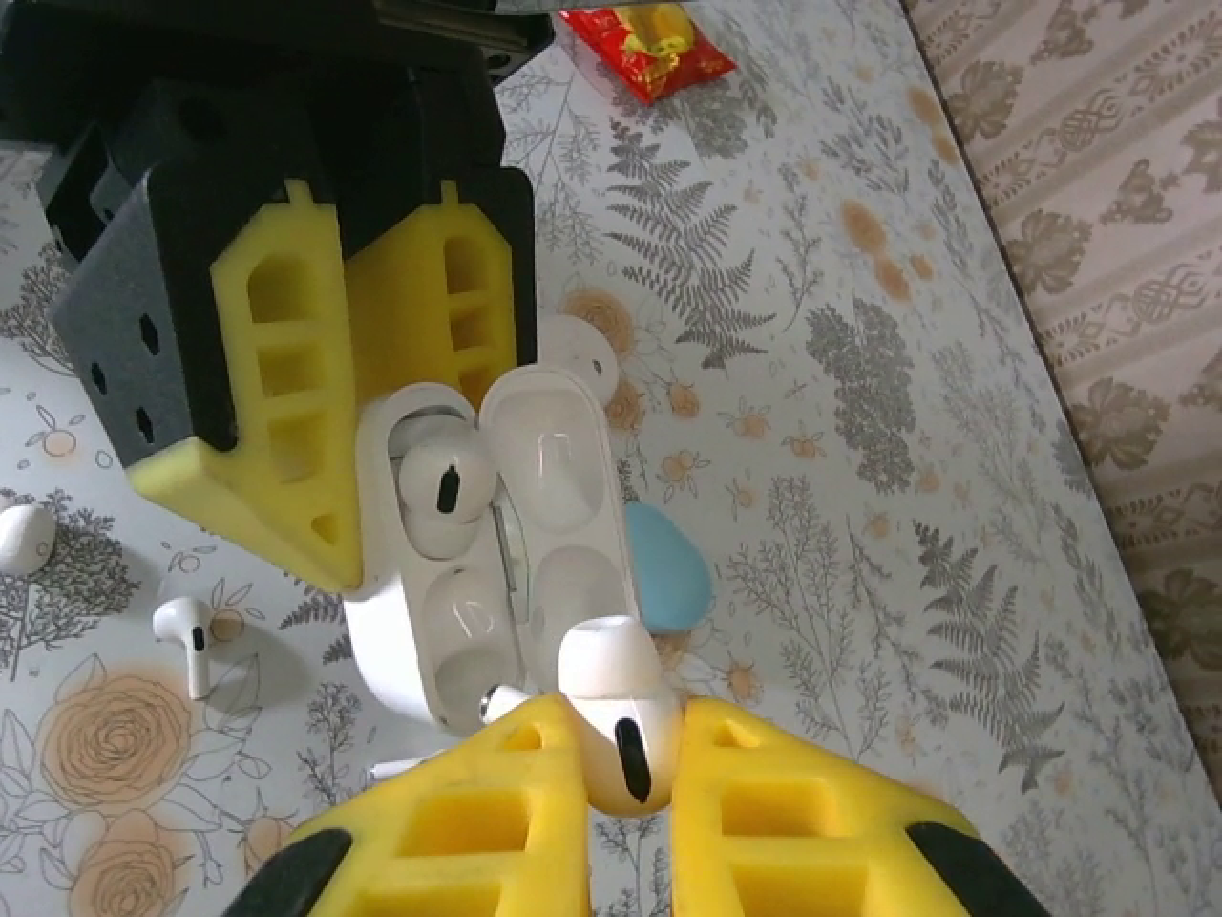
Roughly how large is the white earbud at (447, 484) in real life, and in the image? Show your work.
Actual size ≈ 2.4 cm
Opposite edges: (447, 415), (447, 558)
Size in pixels = 558 - 415 = 143 px
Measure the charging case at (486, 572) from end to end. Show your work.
Actual size ≈ 5.1 cm
Opposite edges: (455, 391), (505, 683)
Size in pixels = √((505 - 455)² + (683 - 391)²) = 296 px
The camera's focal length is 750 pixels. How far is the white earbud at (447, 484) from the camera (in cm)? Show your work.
Depth = focal length · actual size / size in pixels = 750 · 2.4 / 143 = 12.6 cm
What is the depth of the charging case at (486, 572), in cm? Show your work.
Depth = focal length · actual size / size in pixels = 750 · 5.1 / 296 = 12.9 cm
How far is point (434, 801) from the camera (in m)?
0.069
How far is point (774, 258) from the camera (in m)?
0.449
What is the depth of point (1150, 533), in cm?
51.9
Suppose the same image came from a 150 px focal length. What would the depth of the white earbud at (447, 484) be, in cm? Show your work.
Depth = focal length · actual size / size in pixels = 150 · 2.4 / 143 = 2.5 cm
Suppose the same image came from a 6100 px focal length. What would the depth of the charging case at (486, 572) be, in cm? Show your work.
Depth = focal length · actual size / size in pixels = 6100 · 5.1 / 296 = 105.1 cm
